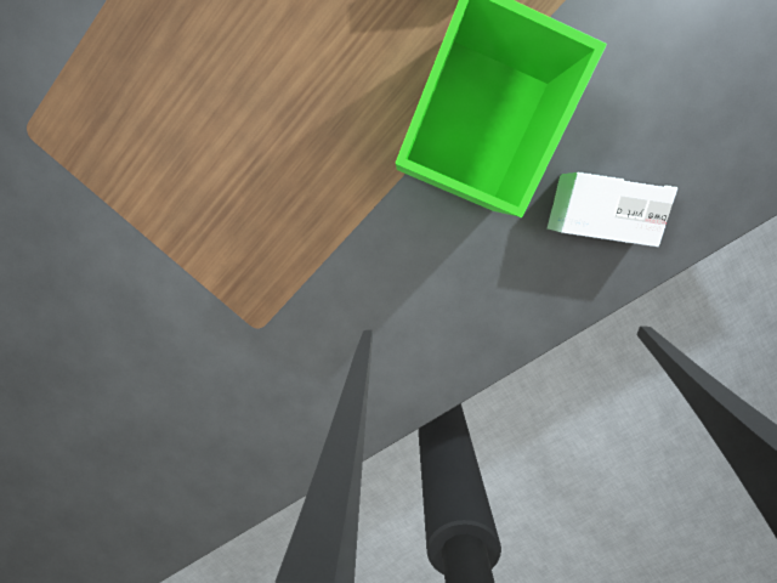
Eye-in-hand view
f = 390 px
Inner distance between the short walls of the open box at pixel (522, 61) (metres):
0.114 metres
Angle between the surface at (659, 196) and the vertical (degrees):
90°
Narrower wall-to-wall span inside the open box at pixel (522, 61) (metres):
0.092 metres
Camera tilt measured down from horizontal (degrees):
75°
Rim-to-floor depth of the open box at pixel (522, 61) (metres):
0.089 metres
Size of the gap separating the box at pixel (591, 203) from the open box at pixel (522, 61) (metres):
0.044 metres
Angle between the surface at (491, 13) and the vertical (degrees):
0°
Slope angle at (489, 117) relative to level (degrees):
0°
